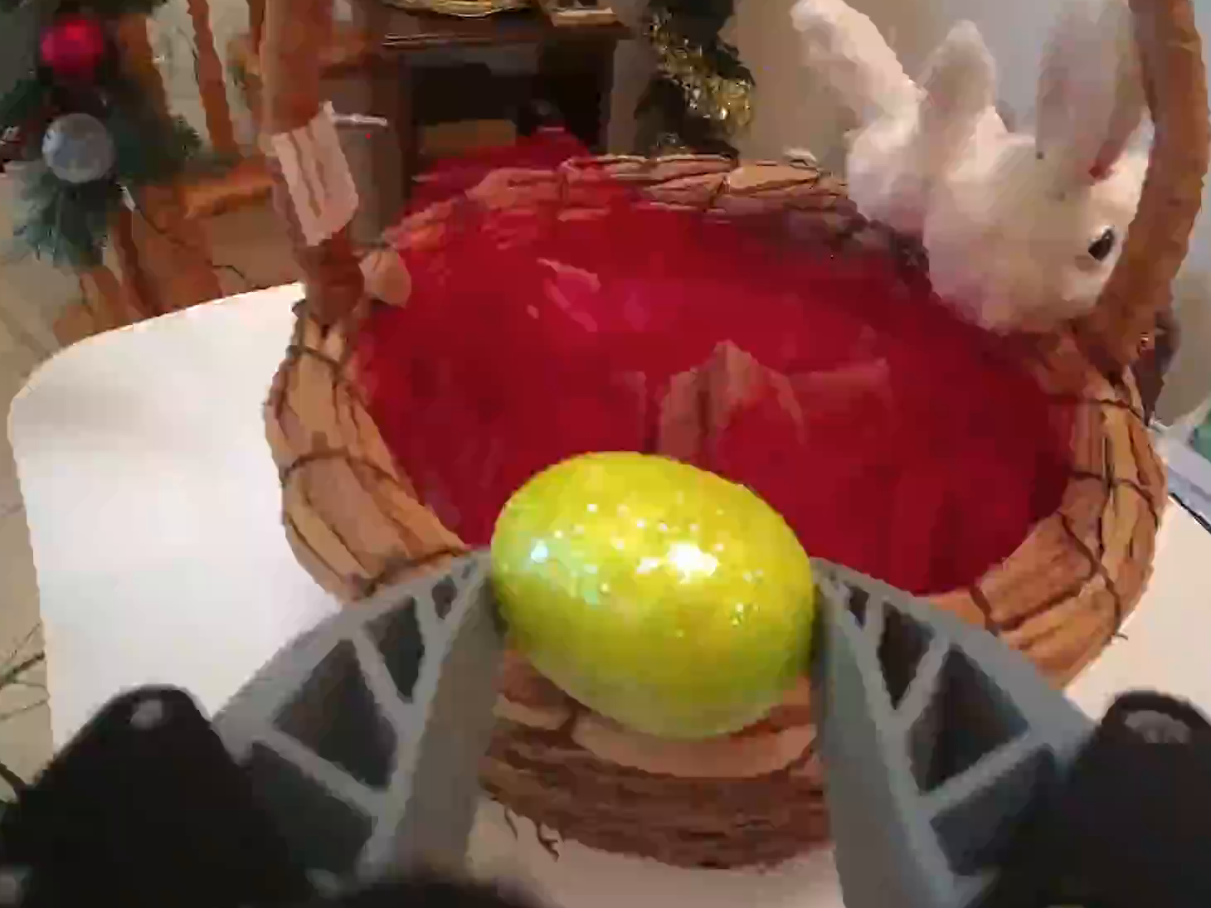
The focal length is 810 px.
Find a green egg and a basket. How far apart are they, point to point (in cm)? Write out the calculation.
Green egg: at (654, 609), depth: about 9.3 cm
Basket: at (1084, 512), depth: about 18.5 cm
Offset across the image: about 10.4 cm
Depth offset = 18.5 - 9.3 = 9.2 cm
Straight-line distance = sqrt(offset across the image^2 + depth offset^2) = sqrt(10.4^2 + 9.2^2) = 13.9 cm
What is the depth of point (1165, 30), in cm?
15.6
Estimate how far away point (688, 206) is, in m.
0.30
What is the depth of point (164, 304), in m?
1.15
